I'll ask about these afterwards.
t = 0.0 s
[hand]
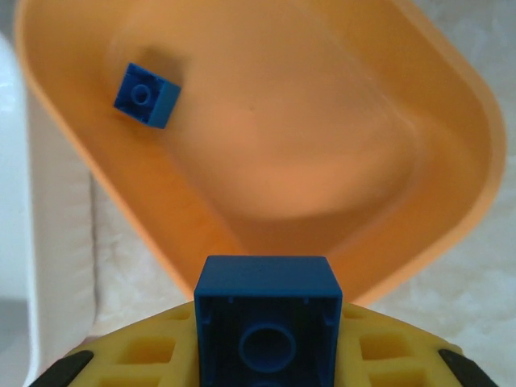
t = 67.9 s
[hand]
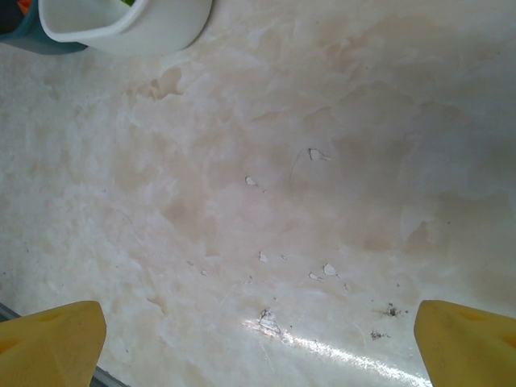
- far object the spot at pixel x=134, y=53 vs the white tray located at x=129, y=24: The spot at pixel x=134, y=53.
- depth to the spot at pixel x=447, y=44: 6.5 inches.
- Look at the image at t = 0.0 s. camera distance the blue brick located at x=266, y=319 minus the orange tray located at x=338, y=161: -5.1 inches.
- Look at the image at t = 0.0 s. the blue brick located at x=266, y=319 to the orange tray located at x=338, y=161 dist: 5.8 inches.
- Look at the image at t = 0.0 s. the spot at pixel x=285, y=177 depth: 8.2 inches.
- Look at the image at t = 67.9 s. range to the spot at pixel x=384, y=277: 7.0 inches.
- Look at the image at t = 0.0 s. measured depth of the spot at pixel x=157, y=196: 7.5 inches.
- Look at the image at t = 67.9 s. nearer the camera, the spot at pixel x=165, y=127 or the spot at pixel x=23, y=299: The spot at pixel x=165, y=127.
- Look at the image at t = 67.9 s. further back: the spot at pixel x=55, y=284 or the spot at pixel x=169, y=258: The spot at pixel x=55, y=284.
